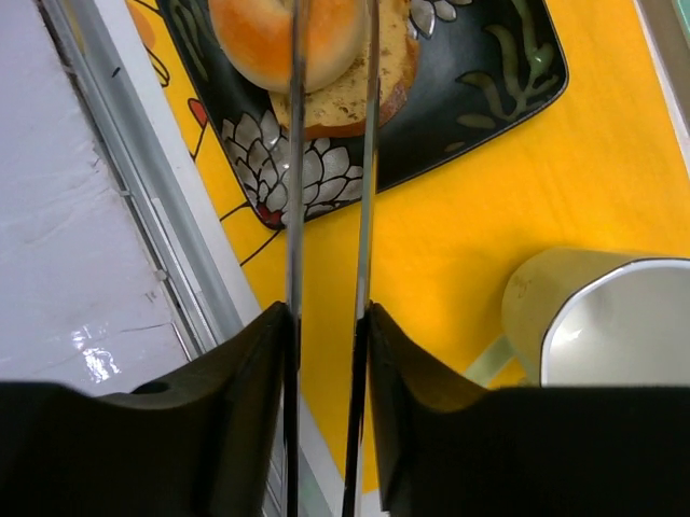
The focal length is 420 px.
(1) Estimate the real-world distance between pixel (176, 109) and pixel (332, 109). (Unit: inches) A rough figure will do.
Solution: Somewhere around 5 inches.
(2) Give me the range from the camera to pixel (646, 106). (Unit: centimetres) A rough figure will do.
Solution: Looks like 23 centimetres.
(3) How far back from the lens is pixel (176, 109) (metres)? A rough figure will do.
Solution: Close to 0.28 metres.
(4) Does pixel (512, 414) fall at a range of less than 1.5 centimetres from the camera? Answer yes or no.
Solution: no
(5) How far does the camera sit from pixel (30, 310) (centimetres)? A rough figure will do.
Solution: It's 32 centimetres away.
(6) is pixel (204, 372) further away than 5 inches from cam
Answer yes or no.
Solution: no
